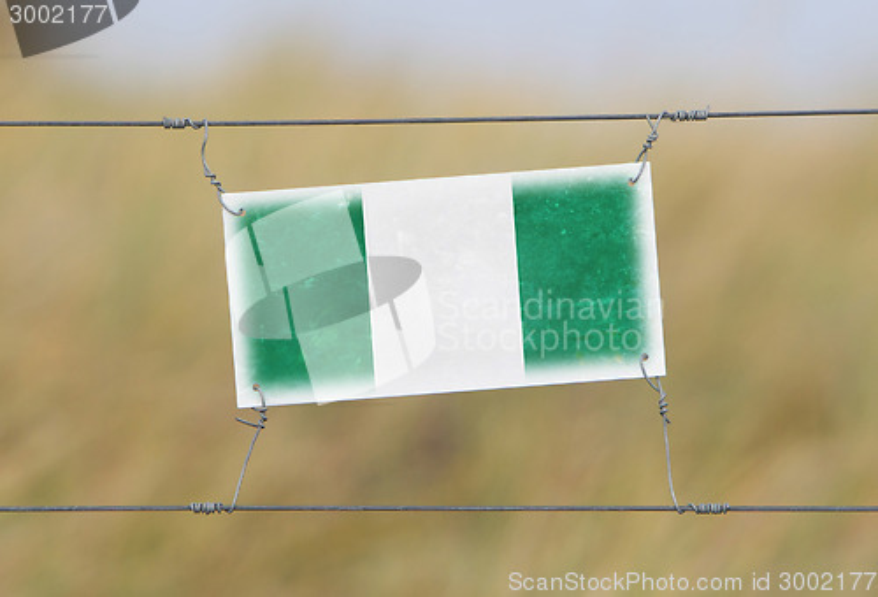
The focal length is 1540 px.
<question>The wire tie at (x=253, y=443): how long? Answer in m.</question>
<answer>0.072 meters</answer>
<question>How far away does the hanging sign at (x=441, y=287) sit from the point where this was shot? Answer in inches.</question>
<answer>32.9 inches</answer>
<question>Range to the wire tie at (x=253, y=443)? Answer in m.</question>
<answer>0.849 meters</answer>
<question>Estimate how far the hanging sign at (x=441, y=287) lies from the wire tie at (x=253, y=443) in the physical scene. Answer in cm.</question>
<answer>13.6 centimeters</answer>
